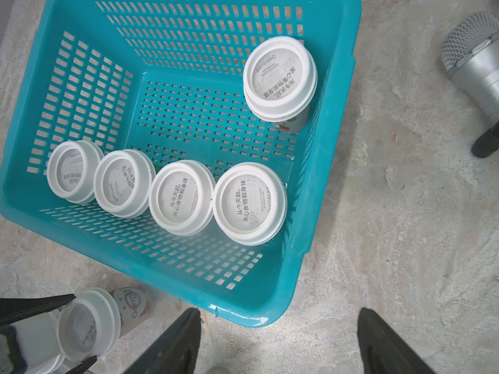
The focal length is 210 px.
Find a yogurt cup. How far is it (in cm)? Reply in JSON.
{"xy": [280, 69], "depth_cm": 20.8}
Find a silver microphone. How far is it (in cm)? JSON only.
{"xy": [480, 59], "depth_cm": 19.2}
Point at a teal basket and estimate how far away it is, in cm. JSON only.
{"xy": [133, 78], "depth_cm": 32.8}
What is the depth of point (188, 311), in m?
0.087
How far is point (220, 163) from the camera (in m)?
0.296
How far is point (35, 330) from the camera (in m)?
0.240
